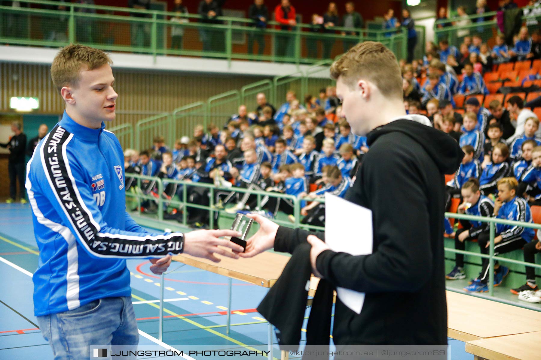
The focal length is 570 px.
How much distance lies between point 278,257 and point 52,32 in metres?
12.5

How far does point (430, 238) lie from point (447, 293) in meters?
2.58

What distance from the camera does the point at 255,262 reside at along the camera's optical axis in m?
4.75

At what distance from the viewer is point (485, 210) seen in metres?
7.21

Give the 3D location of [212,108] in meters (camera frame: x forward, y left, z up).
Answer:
(18.02, 1.82, 2.27)

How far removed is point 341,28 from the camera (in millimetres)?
17656

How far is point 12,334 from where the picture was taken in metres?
5.26

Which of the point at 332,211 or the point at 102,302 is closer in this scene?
the point at 332,211

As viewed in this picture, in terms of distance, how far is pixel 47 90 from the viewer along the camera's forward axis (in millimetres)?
17188

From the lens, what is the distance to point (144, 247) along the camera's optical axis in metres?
2.16

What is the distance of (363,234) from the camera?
1652 millimetres

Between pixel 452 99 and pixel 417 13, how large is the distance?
1304cm

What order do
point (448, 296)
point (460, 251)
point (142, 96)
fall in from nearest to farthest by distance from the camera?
point (448, 296)
point (460, 251)
point (142, 96)

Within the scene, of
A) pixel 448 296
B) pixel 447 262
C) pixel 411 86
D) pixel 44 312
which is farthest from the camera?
pixel 411 86

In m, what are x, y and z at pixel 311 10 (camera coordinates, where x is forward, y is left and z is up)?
(22.91, -1.64, 6.84)

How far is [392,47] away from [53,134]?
51.4ft

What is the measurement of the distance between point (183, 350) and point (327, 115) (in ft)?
33.6

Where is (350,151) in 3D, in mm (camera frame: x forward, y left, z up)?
(9656, -1356, 488)

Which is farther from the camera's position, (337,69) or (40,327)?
(40,327)

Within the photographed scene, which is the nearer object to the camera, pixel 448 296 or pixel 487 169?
pixel 448 296

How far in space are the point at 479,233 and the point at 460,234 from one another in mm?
262

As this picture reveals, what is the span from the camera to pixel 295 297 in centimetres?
179

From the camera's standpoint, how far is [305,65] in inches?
700
